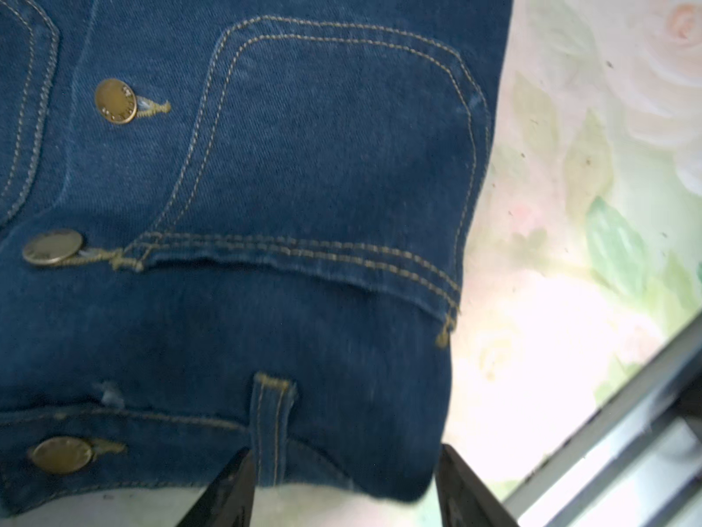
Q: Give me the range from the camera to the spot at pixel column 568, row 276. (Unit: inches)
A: Maybe 5.6 inches.
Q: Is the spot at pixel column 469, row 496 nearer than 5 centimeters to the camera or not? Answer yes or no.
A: No
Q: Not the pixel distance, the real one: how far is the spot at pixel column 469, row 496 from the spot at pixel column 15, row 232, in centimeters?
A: approx 17.7 centimeters
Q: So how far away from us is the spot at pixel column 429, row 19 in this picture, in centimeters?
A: The spot at pixel column 429, row 19 sits about 13.5 centimeters away.
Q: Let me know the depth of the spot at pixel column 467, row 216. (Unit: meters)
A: I'd say 0.132 meters.
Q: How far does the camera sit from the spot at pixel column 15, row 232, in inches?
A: Depth: 4.5 inches.
